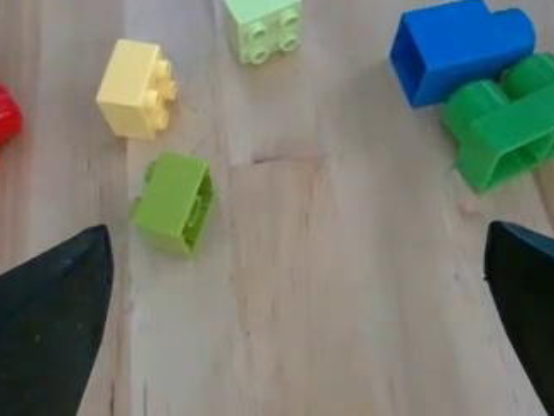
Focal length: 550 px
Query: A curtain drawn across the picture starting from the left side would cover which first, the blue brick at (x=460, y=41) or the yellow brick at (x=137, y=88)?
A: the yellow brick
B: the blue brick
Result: A
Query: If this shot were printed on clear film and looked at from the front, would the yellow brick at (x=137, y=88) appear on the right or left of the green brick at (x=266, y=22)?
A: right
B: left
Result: B
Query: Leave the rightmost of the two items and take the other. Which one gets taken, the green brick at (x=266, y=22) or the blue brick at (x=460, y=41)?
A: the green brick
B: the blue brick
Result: A
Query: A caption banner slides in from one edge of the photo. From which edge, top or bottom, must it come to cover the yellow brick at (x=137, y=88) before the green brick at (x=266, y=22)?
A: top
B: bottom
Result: B
